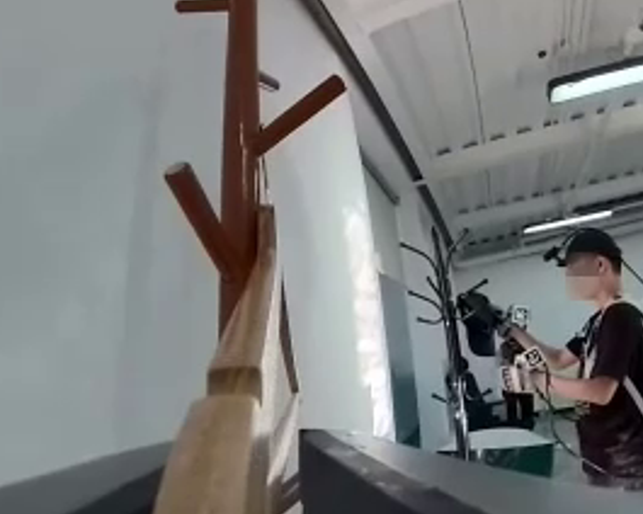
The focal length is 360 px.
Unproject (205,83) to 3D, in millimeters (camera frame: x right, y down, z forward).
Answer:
(-232, -360, 687)

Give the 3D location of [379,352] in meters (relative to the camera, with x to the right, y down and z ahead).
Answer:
(0.226, 0.366, 1.385)

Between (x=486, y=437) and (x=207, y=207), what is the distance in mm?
2634

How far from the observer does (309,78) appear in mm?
1288

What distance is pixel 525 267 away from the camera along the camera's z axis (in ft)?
16.382

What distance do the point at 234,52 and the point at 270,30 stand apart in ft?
3.030

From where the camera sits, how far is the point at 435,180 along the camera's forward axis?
332.7cm

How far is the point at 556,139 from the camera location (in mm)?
2863

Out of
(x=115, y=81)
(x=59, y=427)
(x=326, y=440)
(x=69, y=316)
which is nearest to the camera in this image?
(x=326, y=440)

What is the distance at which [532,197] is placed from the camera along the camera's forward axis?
14.172 feet

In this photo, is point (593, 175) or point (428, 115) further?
point (593, 175)

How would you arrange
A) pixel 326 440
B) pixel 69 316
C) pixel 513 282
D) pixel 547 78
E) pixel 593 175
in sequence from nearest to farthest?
1. pixel 326 440
2. pixel 69 316
3. pixel 547 78
4. pixel 593 175
5. pixel 513 282

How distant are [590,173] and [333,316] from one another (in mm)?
4223

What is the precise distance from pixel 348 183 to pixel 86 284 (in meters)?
1.174

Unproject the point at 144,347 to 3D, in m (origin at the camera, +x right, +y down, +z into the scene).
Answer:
(-0.234, 0.123, 0.446)

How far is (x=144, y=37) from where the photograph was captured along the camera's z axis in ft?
1.790

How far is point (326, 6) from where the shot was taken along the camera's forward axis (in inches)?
56.06

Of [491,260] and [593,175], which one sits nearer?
[593,175]

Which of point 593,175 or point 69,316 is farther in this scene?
point 593,175

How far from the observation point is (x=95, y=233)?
16.13 inches

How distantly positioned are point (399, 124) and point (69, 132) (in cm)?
230.7

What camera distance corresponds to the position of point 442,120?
8.797ft

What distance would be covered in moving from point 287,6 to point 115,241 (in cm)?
129.9
